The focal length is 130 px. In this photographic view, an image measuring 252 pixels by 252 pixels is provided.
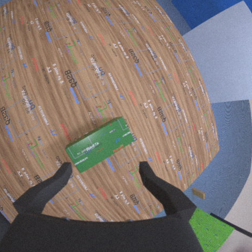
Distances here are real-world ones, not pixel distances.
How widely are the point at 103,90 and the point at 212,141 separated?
1.608ft

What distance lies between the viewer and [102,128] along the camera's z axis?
9.43 inches

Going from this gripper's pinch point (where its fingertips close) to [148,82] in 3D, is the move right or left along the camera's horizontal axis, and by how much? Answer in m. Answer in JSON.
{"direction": "right", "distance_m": 0.085}

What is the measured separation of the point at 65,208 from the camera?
0.251m

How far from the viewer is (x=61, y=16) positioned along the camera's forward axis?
228 millimetres

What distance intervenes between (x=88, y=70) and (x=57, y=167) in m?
0.233

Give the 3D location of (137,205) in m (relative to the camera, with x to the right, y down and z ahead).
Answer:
(0.040, 0.234, 0.329)

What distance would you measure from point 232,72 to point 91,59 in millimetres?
1351

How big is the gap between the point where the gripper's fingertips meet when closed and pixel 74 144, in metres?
0.114

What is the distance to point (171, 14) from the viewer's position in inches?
53.00

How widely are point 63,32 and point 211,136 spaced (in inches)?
24.80

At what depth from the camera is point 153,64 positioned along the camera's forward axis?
0.336 meters

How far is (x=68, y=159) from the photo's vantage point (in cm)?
25.6

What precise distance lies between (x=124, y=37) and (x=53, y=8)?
0.779 ft

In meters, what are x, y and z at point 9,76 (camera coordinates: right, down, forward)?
(-0.266, -0.117, 0.191)

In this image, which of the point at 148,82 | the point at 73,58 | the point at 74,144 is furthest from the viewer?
the point at 148,82

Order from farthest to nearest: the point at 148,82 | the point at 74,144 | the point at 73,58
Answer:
the point at 148,82 → the point at 73,58 → the point at 74,144

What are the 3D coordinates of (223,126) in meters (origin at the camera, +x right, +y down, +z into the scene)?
(1.715, 0.013, 1.795)

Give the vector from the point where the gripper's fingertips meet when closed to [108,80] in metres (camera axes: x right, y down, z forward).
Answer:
(-0.017, -0.153, 0.156)

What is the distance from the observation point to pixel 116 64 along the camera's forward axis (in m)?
0.294

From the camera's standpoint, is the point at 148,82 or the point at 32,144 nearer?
the point at 32,144

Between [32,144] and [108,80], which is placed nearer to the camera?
[32,144]

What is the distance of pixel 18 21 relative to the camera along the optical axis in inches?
6.95

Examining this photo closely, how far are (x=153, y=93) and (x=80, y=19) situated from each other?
291mm

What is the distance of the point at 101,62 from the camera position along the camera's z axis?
0.278 meters
